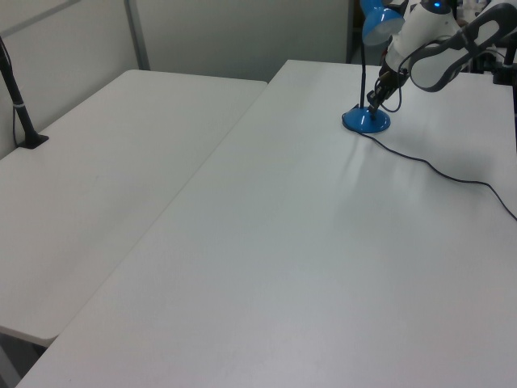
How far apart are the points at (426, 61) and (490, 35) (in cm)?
13.7
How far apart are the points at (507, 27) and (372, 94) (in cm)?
40.1
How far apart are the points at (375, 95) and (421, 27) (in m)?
0.23
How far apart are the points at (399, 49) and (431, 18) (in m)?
0.11
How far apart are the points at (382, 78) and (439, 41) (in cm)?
19.8
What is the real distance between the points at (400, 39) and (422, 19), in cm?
8.4
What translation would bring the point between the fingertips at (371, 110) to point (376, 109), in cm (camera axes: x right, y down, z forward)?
0.8, 0.0, -1.6
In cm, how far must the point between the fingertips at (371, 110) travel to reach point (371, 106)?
2.8
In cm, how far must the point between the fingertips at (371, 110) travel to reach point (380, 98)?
7.2
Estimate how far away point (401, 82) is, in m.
1.27
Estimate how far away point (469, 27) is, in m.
1.00
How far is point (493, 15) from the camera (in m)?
0.96
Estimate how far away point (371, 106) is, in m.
1.39
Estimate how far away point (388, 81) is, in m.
1.27
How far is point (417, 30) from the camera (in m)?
1.14
